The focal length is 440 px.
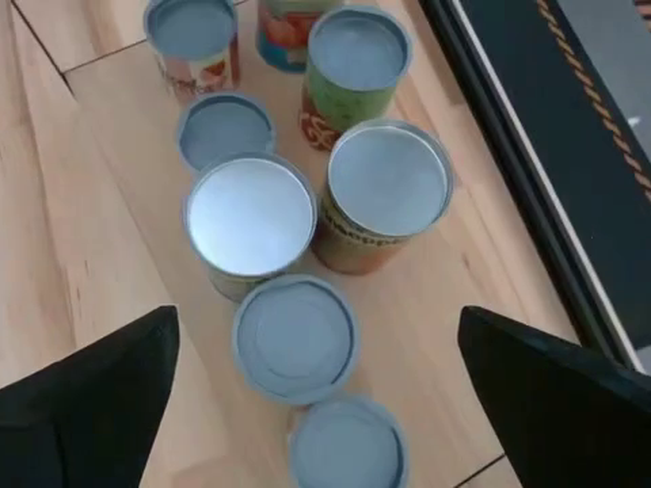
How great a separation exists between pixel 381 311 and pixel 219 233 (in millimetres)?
186

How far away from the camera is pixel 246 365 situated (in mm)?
215

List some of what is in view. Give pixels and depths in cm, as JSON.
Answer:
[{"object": "cans", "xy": [251, 216], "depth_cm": 22.2}]

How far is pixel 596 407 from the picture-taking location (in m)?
0.070

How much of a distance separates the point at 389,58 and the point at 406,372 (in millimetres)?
230

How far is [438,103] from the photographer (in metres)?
0.428

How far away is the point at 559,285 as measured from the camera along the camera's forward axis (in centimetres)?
39.7

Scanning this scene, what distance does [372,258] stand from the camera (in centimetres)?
27.7

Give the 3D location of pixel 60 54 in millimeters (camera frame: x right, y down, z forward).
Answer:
(-246, -176, 386)

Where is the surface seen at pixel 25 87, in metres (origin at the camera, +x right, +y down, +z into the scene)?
(-0.271, -0.142, 0.372)

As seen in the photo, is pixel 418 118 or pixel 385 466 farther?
pixel 418 118

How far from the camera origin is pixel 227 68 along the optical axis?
0.317m

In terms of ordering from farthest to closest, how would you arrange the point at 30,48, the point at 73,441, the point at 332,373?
the point at 30,48 > the point at 332,373 > the point at 73,441

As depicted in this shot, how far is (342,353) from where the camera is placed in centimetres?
22.6

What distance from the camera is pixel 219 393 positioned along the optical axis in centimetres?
32.9

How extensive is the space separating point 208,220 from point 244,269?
3.1 cm

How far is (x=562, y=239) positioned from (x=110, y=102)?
1.279 ft

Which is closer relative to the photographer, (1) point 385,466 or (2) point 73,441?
(2) point 73,441
